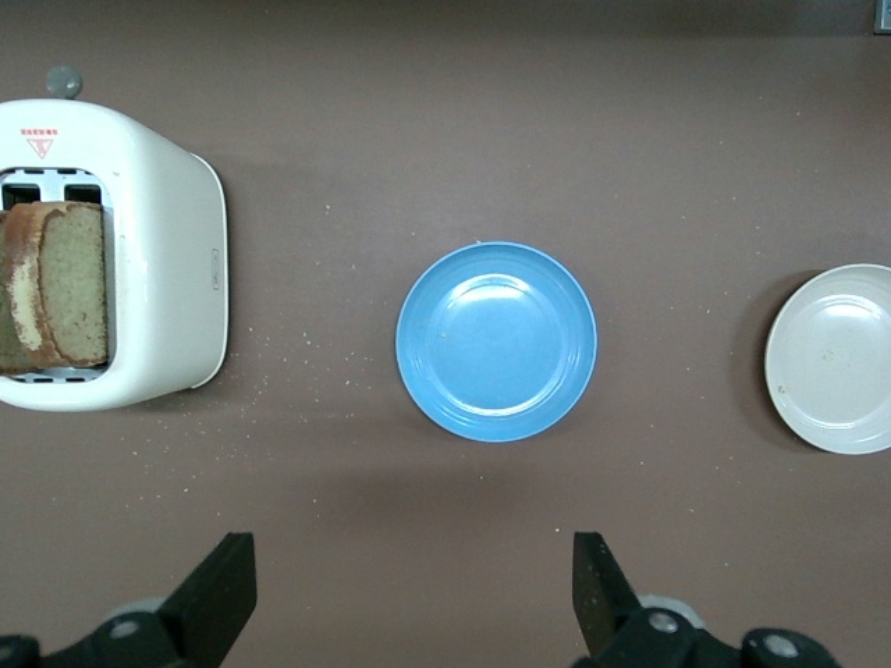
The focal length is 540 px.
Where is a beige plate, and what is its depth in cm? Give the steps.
Location: (836, 359)
Endpoints: (827, 270), (827, 450)
Size in the image = 450 − 270 = 180 px
True size ≈ 18.7 cm
Depth = focal length × true size ÷ size in the image = 540 × 18.7 ÷ 180 = 56.1 cm
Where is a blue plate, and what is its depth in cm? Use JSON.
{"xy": [494, 343], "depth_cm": 54.9}
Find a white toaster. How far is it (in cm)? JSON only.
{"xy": [159, 280], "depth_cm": 39.3}
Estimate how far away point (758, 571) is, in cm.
58.7
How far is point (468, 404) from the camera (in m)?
0.551
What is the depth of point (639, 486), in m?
0.574
